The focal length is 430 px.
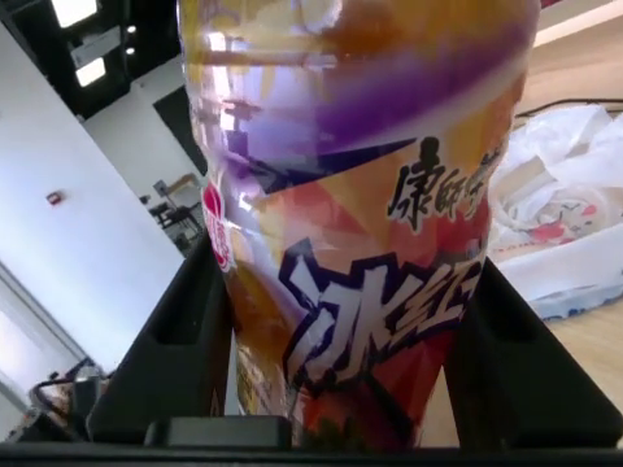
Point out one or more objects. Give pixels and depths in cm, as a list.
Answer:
- shopping bag [600,206]: 46.5 cm
- bottle [354,155]: 6.1 cm

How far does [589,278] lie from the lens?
362 millimetres

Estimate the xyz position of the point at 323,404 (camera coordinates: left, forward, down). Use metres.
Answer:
(-0.003, 0.086, 0.035)

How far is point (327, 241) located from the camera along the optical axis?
0.224 ft

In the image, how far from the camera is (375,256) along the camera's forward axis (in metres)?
0.070

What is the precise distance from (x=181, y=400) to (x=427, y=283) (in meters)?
0.046

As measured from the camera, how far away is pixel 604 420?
0.067 m

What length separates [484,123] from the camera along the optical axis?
6.5cm

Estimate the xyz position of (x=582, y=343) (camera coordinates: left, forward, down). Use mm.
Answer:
(-225, 356, 91)

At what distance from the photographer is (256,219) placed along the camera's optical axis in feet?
0.229

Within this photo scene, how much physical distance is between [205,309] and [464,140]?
5.9 centimetres

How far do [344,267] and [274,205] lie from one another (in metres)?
0.016

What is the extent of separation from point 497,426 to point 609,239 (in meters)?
0.360

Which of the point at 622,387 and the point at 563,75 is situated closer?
the point at 622,387

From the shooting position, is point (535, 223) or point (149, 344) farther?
point (535, 223)

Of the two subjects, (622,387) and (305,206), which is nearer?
(305,206)

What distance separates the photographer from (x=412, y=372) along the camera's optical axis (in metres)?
0.086

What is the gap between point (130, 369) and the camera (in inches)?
2.88
